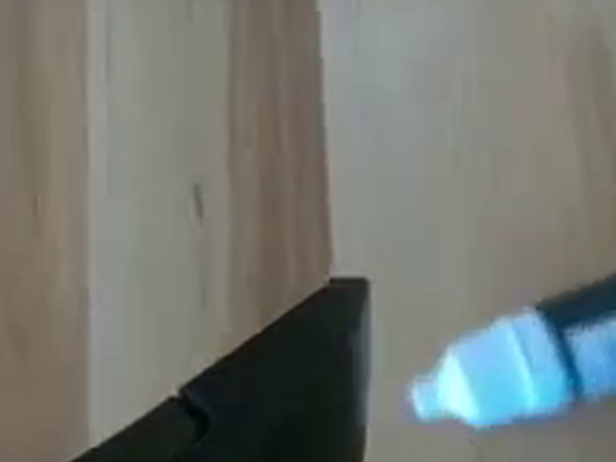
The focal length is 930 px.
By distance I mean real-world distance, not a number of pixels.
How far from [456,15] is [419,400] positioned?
7.8 cm

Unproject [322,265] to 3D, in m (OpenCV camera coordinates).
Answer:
(0.004, 0.007, 0.184)

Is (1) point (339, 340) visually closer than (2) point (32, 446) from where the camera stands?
Yes

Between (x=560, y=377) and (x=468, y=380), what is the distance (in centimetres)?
1.7

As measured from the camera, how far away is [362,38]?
0.616ft

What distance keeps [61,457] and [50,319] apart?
0.025 metres

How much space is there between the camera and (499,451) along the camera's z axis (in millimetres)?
179

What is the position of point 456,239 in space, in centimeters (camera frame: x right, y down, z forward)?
(3.0, 0.2, 18.3)

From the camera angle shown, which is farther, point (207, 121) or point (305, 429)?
point (207, 121)

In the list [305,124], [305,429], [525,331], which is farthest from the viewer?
[305,124]

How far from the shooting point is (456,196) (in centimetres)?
18.4

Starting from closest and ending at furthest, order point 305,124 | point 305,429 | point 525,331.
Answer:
1. point 305,429
2. point 525,331
3. point 305,124

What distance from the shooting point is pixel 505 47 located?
0.186 meters

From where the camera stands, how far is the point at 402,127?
186 mm

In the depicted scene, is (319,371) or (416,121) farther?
(416,121)

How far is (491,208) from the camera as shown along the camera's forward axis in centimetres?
18.4

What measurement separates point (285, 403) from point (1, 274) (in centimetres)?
12.6

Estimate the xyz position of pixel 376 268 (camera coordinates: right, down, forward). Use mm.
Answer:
(14, 7, 184)

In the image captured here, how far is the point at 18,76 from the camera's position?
191 mm

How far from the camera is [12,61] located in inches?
7.55

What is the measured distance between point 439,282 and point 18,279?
0.080 m

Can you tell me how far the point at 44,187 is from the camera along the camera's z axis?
189mm
